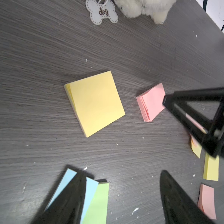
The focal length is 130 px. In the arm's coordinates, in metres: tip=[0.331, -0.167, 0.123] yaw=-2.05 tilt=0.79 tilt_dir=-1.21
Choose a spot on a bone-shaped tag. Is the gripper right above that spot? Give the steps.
Bone-shaped tag: at (102, 12)
Spot straight below the gripper: (79, 150)
Gap right in the image ~ 0.027 m
Gap up in the image ~ 0.207 m
Image right, in the arm's axes = (cos(yaw), sin(yaw)) = (cos(-2.05), sin(-2.05)) = (-0.461, -0.887)
Image up, in the arm's axes = (-sin(yaw), cos(yaw)) = (0.887, -0.461)
Move = gap right * image right + gap up * image up = 0.027 * (-0.461, -0.887) + 0.207 * (0.887, -0.461) = (0.171, -0.119) m
New position = tip + move = (0.331, -0.167) + (0.171, -0.119) = (0.502, -0.286) m
Distance to move = sqrt(0.171**2 + (-0.119)**2) = 0.208 m
Lined up (within 0.02 m)? 0.208 >= 0.02, so no
